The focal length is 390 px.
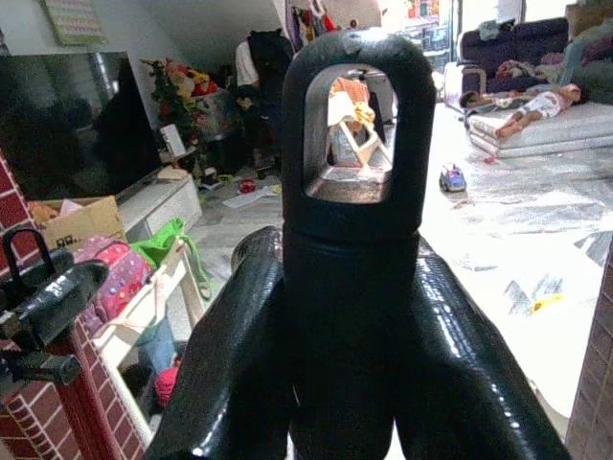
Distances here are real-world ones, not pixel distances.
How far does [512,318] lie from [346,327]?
4.496ft

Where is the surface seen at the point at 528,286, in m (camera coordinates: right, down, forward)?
(0.779, 0.203, 1.356)

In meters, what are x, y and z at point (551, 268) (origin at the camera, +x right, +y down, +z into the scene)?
(0.898, 0.150, 1.416)

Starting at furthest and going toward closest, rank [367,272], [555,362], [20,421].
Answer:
[555,362] → [20,421] → [367,272]

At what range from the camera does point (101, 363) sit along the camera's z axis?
0.79 metres

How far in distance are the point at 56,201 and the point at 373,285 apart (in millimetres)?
1295

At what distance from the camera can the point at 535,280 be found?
1.38 meters

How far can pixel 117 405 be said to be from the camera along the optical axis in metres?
0.81

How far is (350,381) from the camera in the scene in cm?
6.9

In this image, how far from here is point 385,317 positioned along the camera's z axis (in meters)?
0.06

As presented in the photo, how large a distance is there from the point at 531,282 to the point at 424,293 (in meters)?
1.53

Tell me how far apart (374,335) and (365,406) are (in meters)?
0.02

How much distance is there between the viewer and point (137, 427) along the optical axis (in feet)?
3.04

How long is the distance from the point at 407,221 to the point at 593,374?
757 mm

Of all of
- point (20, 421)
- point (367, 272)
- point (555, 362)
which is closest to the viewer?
point (367, 272)

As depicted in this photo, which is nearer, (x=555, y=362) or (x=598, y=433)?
(x=598, y=433)

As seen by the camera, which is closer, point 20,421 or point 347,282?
point 347,282

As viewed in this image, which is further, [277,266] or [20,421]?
[20,421]

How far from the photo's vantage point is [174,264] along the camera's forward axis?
1.16 m

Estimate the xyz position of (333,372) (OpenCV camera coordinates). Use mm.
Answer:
(5, 26, 69)

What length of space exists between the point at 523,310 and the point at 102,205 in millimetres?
1327

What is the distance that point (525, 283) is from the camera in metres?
1.37

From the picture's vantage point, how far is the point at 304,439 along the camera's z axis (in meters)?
0.08
